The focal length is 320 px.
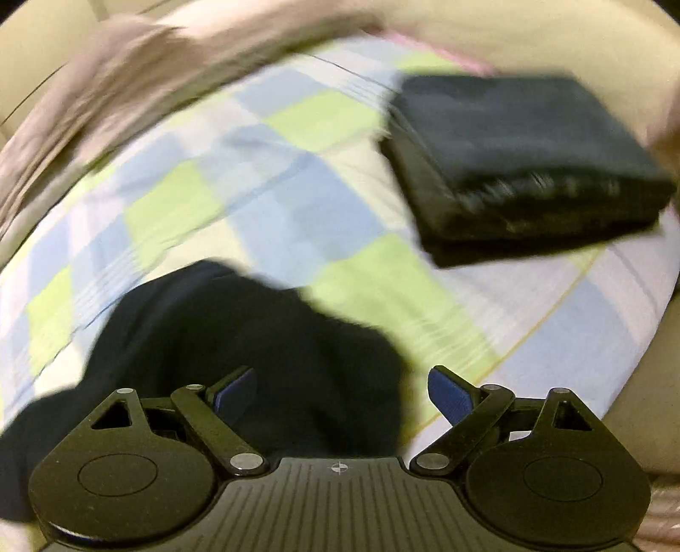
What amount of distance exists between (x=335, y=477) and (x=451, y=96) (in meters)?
0.369

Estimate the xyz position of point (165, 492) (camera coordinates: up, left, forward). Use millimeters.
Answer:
(-36, 33, 43)

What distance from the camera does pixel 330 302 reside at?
0.297 meters

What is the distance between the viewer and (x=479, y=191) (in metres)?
0.246

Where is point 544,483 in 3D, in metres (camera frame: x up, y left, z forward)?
(-0.037, -0.039, 0.044)

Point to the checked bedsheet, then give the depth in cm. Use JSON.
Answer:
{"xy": [272, 204], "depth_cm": 37.1}

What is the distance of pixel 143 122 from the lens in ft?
1.750

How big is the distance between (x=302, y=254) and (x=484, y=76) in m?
0.335

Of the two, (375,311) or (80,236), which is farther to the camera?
(80,236)

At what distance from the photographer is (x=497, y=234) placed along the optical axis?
281 millimetres

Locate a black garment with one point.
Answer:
(255, 340)

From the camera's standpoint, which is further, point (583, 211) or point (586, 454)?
point (583, 211)

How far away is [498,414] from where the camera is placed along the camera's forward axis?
0.240 feet

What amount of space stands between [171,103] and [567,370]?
0.834 metres

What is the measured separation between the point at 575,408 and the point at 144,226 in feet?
1.697

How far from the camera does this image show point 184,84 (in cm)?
51.2

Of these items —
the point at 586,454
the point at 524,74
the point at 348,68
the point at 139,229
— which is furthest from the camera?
the point at 348,68

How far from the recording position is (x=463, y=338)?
26.1 cm

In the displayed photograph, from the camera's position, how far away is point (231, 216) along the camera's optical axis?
37.5 cm

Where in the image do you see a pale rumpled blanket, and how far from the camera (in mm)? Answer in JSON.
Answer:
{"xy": [128, 85], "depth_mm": 434}
